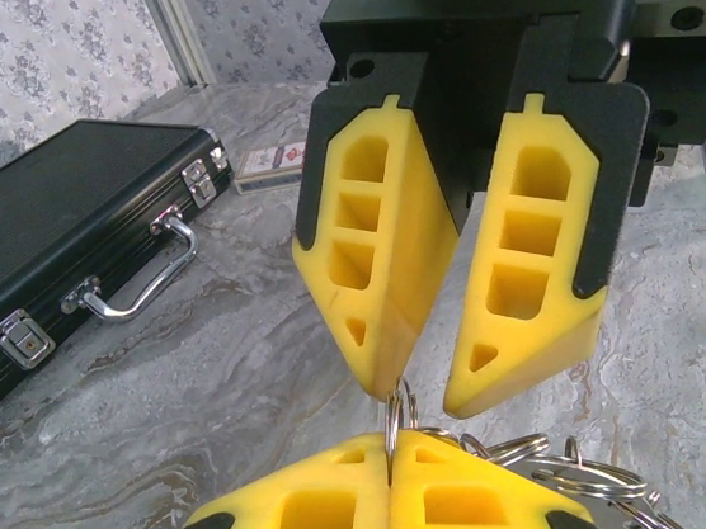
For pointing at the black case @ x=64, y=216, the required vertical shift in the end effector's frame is down.
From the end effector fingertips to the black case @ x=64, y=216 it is 400 mm.
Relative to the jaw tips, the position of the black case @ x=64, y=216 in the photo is higher.
